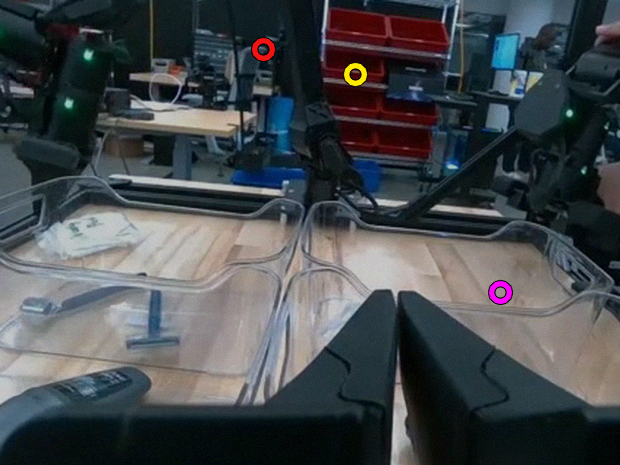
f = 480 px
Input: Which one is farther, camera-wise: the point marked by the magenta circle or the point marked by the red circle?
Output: point marked by the red circle
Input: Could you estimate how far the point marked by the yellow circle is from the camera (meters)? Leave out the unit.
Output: 3.86
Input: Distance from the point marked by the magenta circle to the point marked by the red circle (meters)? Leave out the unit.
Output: 3.12
